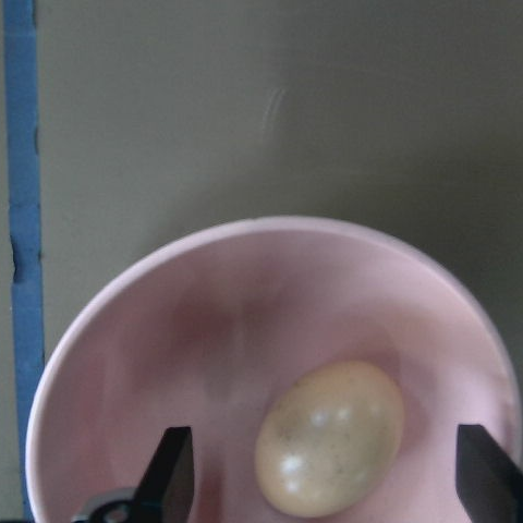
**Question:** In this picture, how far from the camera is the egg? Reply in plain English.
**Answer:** Around 15.6 centimetres.

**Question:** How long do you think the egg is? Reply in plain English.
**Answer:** About 5.8 centimetres.

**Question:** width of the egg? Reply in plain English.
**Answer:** It measures about 4.1 centimetres.

